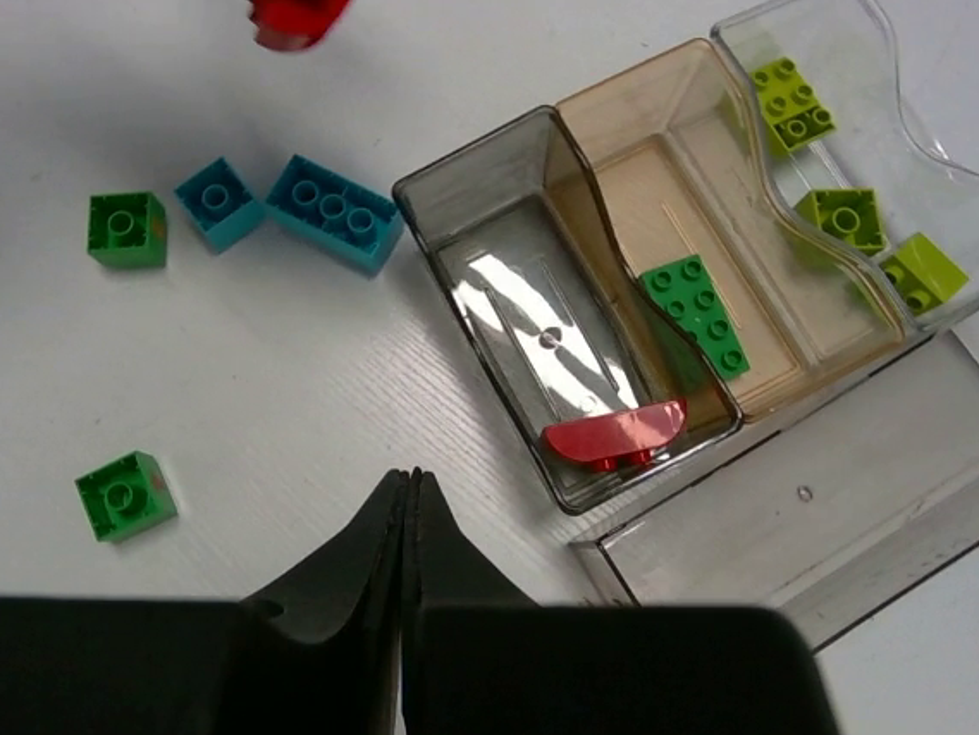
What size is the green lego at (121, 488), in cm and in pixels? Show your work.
Physical size ≈ 3.4 cm
Opposite edges: (111, 463), (139, 530)
Apparent size = √((139 − 111)² + (530 − 463)²) = 73 px
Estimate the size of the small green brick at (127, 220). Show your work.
Physical size ≈ 3.8 cm
Opposite edges: (127, 193), (127, 269)
Apparent size = 269 − 193 = 76 px
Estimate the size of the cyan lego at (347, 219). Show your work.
Physical size ≈ 6.7 cm
Opposite edges: (279, 180), (392, 245)
Apparent size = √((392 − 279)² + (245 − 180)²) = 130 px
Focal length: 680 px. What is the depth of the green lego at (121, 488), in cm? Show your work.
Depth = focal length × physical size / apparent size = 680 × 3.4 / 73 = 31.7 cm
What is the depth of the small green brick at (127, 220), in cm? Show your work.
Depth = focal length × physical size / apparent size = 680 × 3.8 / 76 = 34.0 cm
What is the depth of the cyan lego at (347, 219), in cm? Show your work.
Depth = focal length × physical size / apparent size = 680 × 6.7 / 130 = 35.0 cm
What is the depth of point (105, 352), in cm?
34.6
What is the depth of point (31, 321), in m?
0.350
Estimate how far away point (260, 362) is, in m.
0.343
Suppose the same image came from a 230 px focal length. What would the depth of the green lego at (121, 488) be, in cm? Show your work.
Depth = focal length × physical size / apparent size = 230 × 3.4 / 73 = 10.7 cm
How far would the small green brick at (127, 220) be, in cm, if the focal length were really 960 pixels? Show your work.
Depth = focal length × physical size / apparent size = 960 × 3.8 / 76 = 48.0 cm
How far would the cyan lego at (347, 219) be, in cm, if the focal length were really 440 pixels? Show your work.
Depth = focal length × physical size / apparent size = 440 × 6.7 / 130 = 22.7 cm
